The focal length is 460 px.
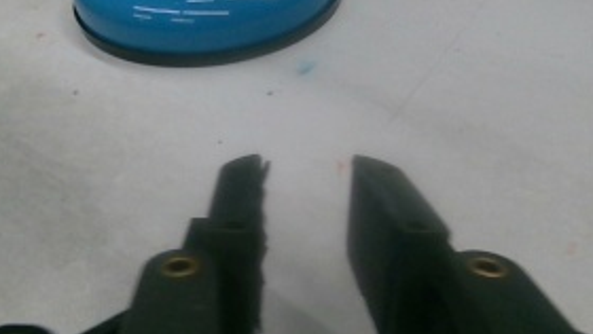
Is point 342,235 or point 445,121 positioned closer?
point 342,235

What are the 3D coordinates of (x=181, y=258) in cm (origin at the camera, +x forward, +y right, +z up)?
(7.3, -1.9, -1.5)

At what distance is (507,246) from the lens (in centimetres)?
13.9

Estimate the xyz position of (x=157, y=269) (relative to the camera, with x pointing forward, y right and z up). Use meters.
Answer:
(0.071, -0.022, -0.016)

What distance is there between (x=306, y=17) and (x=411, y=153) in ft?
0.293

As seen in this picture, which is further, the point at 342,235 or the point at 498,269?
the point at 342,235

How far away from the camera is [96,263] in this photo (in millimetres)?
136

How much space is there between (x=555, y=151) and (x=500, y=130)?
1.9cm

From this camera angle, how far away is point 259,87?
19.5 cm

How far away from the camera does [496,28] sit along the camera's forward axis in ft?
0.729

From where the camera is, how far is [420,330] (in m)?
0.077

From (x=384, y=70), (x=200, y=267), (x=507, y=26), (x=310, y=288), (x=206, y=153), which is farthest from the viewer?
(x=507, y=26)

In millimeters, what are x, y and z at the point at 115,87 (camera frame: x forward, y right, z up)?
(198, -79, 35)

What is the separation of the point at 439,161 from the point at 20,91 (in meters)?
0.178

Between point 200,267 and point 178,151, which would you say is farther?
point 178,151

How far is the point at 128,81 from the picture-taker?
0.659 feet

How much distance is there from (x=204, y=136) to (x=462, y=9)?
14.8cm

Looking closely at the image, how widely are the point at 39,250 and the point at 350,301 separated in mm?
97

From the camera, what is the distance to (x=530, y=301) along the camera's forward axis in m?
0.064

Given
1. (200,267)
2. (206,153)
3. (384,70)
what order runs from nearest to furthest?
(200,267) < (206,153) < (384,70)

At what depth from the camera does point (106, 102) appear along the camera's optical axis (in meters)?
0.191

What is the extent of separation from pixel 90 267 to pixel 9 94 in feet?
0.356

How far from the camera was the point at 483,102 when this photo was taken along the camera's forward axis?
0.186 m
